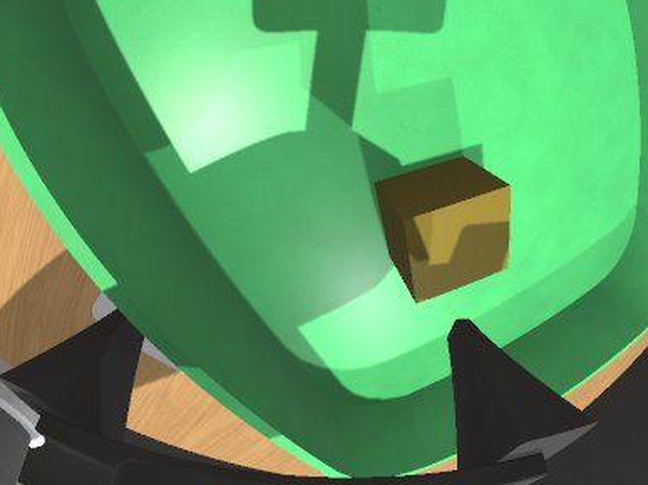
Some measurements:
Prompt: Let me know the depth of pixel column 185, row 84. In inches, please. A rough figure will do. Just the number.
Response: 4

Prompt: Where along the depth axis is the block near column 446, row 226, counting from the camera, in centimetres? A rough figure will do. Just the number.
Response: 10

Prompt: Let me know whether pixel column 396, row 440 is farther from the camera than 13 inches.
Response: No.

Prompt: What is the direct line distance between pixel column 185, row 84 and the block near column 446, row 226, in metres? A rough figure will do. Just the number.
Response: 0.09

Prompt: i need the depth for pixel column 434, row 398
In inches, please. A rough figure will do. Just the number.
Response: 7

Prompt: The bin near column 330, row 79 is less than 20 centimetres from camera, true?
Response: Yes.

